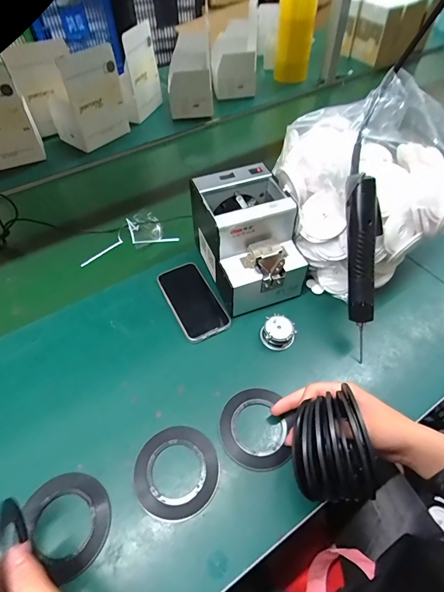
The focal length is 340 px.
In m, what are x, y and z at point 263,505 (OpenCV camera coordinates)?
(0.048, 0.240, 0.394)

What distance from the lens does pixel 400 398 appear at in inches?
18.95

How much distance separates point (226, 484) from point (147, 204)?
2.778 ft

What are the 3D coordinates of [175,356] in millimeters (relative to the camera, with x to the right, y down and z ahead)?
(-68, 89, 506)

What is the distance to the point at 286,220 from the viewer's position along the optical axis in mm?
522

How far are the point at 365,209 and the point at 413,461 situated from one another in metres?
0.31

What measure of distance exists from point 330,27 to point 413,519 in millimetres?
1232

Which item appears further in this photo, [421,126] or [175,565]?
[421,126]

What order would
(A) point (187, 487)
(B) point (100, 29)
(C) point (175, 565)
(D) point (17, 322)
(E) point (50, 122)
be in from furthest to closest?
(B) point (100, 29) → (E) point (50, 122) → (D) point (17, 322) → (A) point (187, 487) → (C) point (175, 565)

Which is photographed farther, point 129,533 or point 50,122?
point 50,122

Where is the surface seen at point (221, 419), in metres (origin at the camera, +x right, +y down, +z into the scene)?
(-0.001, 0.162, 0.451)

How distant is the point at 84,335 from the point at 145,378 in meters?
0.13

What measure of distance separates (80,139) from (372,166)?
675 millimetres

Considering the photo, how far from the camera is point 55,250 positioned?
26.40 inches

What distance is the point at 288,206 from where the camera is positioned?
495 mm

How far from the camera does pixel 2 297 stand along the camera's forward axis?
597 millimetres

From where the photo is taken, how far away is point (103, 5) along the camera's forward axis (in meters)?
1.92

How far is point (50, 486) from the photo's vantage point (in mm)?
406

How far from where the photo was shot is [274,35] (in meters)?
1.08

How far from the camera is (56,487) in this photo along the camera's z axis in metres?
0.41

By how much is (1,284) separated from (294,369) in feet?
1.76

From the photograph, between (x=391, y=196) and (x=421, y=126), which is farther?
(x=391, y=196)

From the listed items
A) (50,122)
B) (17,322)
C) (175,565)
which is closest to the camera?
(175,565)
